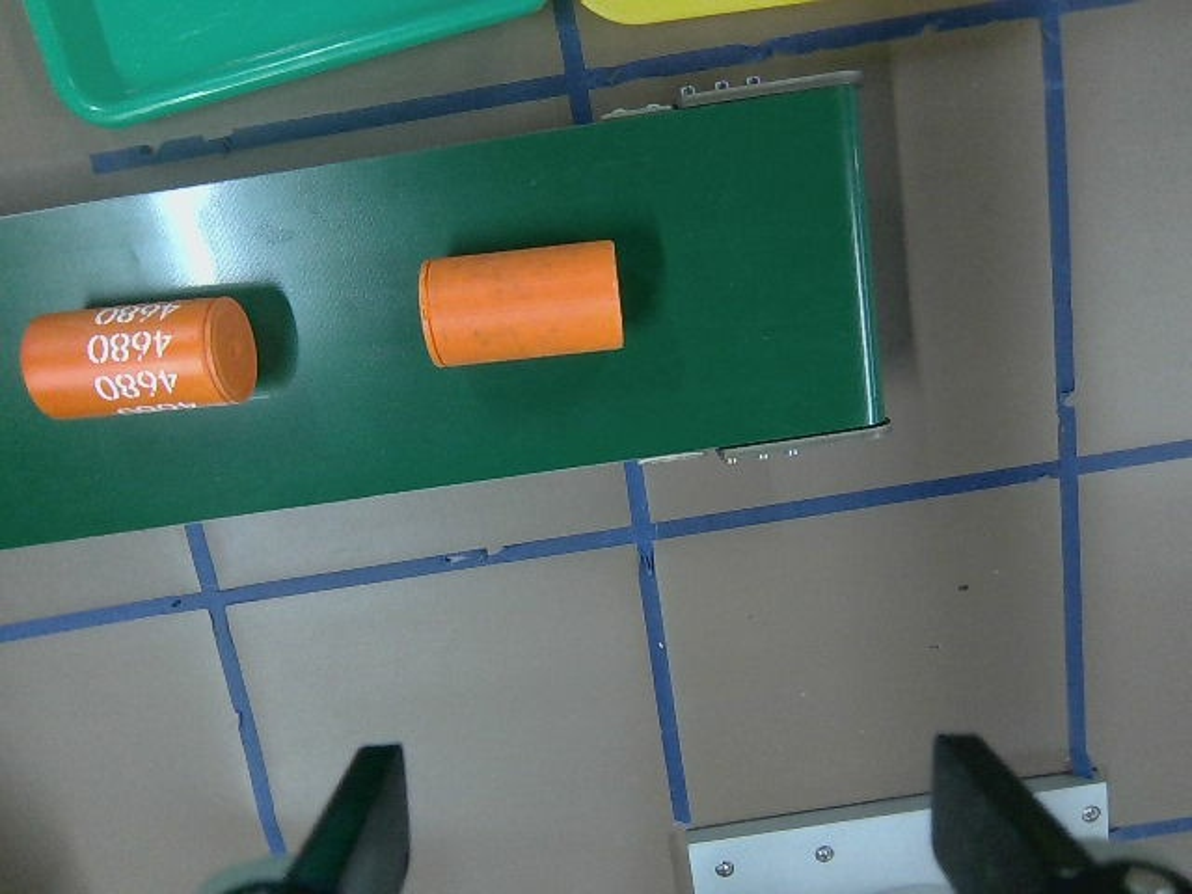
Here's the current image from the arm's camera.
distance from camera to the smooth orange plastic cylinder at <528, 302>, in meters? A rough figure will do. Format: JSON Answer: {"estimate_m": 0.35}
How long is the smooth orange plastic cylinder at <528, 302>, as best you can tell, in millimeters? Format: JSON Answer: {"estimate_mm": 81}
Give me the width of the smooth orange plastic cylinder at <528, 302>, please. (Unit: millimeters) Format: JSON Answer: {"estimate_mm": 46}
